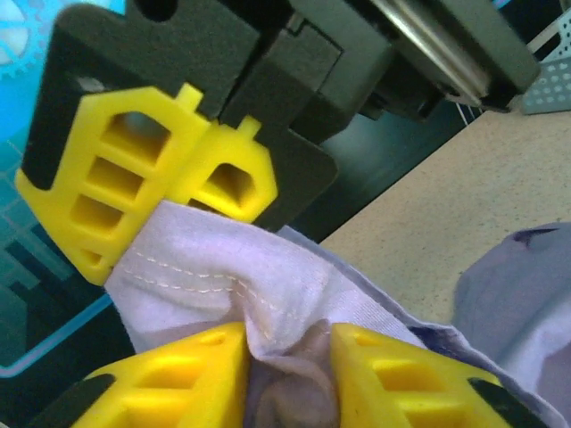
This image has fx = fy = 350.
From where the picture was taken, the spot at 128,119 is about 64 millimeters away.
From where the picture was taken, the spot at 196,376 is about 72 millimeters away.
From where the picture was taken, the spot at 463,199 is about 465 millimeters away.
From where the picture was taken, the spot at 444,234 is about 432 millimeters away.
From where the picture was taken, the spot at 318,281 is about 84 millimeters away.
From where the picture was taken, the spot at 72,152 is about 61 millimeters away.
